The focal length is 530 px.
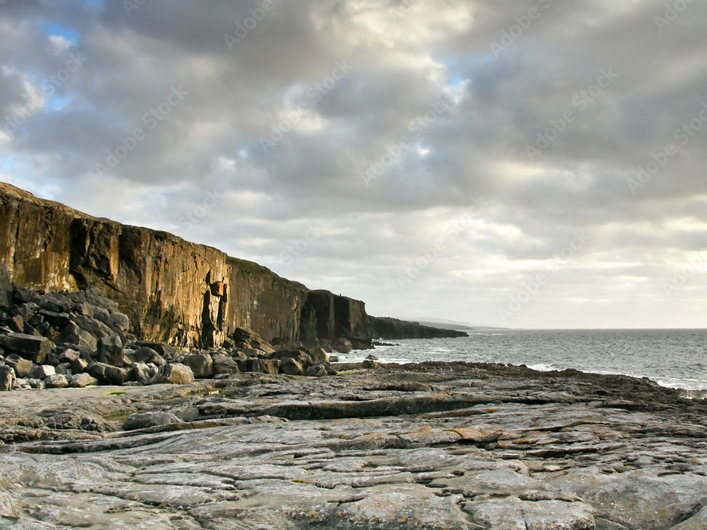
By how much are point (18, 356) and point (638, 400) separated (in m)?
20.7

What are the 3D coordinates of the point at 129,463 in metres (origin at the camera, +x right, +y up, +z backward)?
(-3.22, -2.85, -7.56)

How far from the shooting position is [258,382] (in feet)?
61.4

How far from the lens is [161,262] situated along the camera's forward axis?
37.6 m

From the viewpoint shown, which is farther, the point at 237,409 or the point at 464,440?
the point at 237,409

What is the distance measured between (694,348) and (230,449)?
8708 centimetres

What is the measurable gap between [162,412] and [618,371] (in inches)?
1589

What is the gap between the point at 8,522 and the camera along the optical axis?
476 centimetres

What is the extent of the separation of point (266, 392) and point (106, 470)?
8.26 meters

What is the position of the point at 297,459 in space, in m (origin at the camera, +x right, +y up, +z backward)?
(-0.85, -2.91, -7.88)

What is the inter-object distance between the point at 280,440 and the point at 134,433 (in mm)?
2938

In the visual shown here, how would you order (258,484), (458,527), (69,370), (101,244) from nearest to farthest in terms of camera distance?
(458,527) → (258,484) → (69,370) → (101,244)

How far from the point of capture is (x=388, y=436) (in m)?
9.12

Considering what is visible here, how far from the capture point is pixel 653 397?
18189 millimetres

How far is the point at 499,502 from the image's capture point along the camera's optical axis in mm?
5727

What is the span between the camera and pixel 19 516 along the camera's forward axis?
4.98 metres

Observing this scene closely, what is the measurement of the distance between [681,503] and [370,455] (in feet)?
13.4

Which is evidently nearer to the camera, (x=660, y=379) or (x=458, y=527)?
(x=458, y=527)

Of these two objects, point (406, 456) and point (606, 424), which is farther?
point (606, 424)

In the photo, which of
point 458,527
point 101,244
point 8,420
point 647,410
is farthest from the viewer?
point 101,244

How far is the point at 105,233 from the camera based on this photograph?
107 ft

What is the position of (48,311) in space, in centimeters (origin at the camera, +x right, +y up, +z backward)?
(-1402, -214, -2411)

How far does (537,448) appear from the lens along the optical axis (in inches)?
342
